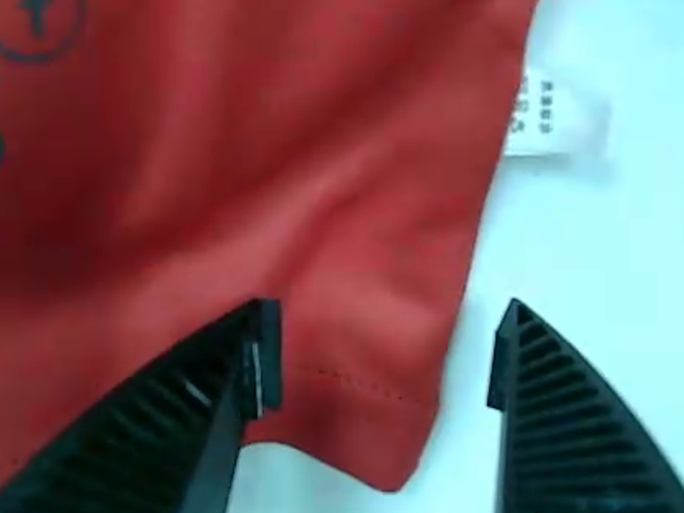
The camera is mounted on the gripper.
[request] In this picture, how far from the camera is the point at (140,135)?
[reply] The depth is 0.111m.
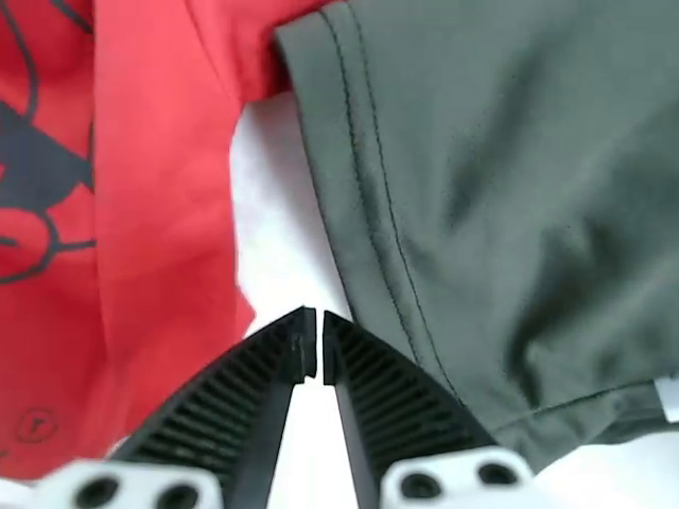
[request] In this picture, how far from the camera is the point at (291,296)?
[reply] The depth is 0.160m.
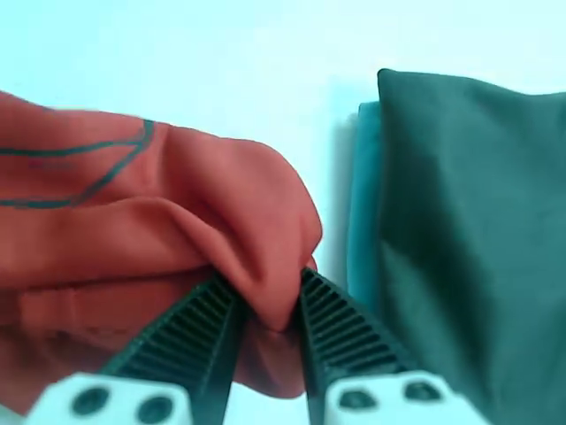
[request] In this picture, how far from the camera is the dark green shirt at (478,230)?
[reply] The depth is 0.139m.
